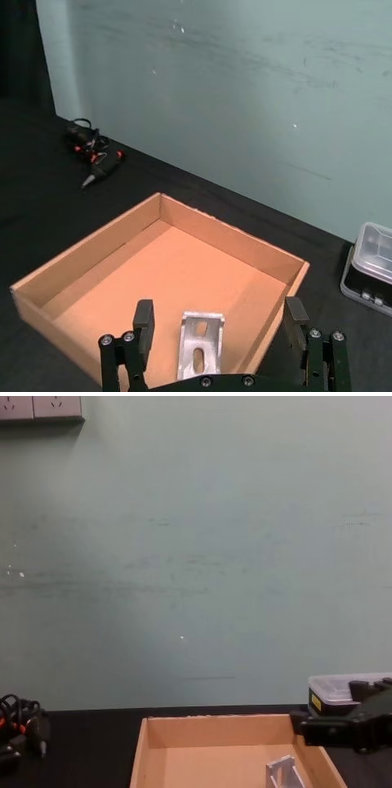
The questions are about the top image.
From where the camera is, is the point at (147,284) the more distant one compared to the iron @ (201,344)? Yep
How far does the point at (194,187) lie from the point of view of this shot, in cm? Approximately 50.5 cm.
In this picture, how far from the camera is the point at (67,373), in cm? Somewhere near 25.3 cm.
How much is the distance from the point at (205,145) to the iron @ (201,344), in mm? They're about 627 mm apart.
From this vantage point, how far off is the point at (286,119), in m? Estimated at 0.690 m.
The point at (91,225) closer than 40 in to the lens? Yep
